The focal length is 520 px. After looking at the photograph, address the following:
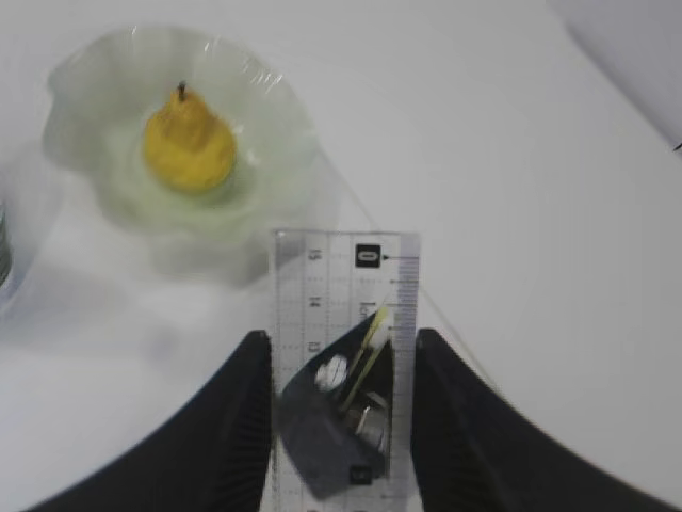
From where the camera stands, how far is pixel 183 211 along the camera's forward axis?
46.2 cm

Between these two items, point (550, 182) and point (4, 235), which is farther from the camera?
point (550, 182)

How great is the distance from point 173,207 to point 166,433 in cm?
40.5

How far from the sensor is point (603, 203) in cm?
68.5

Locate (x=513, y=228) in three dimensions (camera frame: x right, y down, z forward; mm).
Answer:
(195, -8, 600)

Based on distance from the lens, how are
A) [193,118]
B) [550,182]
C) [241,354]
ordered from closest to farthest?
[241,354], [193,118], [550,182]

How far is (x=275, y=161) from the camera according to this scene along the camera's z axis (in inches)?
19.87

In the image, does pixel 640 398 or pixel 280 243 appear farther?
pixel 640 398

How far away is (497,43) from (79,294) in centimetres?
68.5

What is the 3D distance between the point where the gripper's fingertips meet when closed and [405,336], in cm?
1.6

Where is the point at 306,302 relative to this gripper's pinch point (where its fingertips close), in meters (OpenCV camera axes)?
(-0.007, -0.010, -0.004)

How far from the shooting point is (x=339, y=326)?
11.7 cm

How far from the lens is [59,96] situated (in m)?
0.418

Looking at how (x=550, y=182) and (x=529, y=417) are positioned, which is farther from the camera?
(x=550, y=182)

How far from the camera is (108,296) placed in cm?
39.5

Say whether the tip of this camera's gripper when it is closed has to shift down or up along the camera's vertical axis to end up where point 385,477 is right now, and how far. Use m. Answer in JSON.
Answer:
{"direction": "down", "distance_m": 0.030}

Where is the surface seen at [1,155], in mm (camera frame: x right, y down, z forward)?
(-274, -64, 423)

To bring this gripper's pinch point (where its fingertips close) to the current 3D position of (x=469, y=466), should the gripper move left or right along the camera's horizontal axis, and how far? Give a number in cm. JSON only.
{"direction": "right", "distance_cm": 1.8}

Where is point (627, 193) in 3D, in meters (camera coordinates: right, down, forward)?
(0.385, -0.057, 0.715)

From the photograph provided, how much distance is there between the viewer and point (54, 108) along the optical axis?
16.05 inches

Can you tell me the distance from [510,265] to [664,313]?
8.08 inches

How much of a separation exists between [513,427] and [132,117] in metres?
0.478

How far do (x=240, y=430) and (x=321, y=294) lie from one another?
4.0 cm

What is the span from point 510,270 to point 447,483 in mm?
507

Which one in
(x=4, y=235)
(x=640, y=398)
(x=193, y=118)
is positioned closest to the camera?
(x=4, y=235)

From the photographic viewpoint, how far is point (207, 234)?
1.496 feet

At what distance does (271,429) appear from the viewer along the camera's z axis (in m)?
0.114
